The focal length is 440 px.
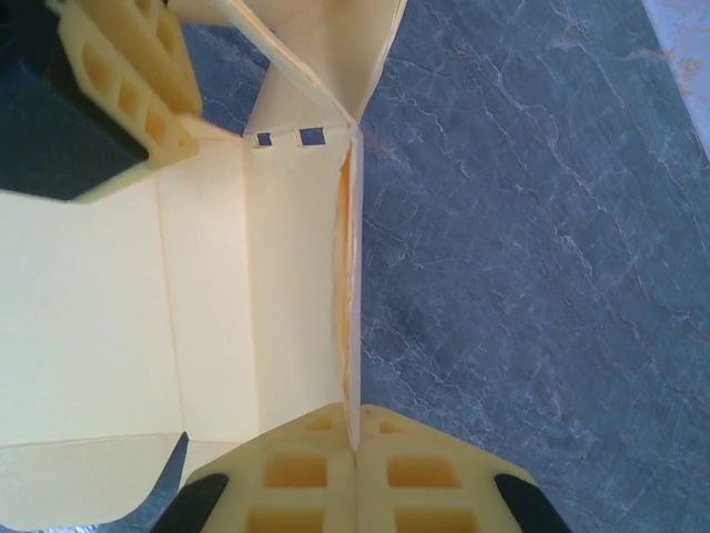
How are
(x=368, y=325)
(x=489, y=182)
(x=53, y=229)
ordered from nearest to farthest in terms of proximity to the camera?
(x=53, y=229) → (x=368, y=325) → (x=489, y=182)

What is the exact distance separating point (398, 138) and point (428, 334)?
12.5 centimetres

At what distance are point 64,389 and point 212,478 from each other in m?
0.18

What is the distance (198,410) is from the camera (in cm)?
21.4

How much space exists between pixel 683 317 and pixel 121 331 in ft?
1.29

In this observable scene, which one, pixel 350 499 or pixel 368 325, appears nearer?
pixel 350 499

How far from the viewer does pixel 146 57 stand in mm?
130

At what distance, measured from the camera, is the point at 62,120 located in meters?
0.09

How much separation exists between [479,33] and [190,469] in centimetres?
31.2

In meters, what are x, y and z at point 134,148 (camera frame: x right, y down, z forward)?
(-0.058, -0.030, 0.112)

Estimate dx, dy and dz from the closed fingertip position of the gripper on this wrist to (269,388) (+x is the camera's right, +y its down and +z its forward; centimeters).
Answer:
(-4.2, 2.2, 10.6)

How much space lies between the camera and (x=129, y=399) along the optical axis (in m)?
0.21

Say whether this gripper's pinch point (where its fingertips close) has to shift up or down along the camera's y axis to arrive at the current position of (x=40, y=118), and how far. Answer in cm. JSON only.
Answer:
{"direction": "up", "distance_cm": 6.6}

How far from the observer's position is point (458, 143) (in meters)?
0.28

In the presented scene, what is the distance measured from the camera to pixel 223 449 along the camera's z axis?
21.5 cm

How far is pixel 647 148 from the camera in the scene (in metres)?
0.33

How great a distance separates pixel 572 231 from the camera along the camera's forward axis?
0.31 meters

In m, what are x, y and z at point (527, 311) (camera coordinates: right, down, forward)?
(0.115, 0.033, 0.296)

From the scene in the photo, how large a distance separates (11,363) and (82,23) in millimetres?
171

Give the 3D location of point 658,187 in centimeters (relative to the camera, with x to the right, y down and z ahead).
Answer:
(23.0, -5.8, 33.1)

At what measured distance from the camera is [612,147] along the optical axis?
0.32 meters

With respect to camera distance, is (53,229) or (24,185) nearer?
(24,185)

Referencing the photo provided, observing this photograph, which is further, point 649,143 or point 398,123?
point 649,143

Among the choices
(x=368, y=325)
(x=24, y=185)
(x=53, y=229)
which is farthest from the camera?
(x=368, y=325)

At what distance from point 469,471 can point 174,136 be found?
0.12 meters

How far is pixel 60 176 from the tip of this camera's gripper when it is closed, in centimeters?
10.0

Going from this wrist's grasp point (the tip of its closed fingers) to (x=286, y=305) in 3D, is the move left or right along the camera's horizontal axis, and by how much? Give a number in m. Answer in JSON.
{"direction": "left", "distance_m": 0.031}
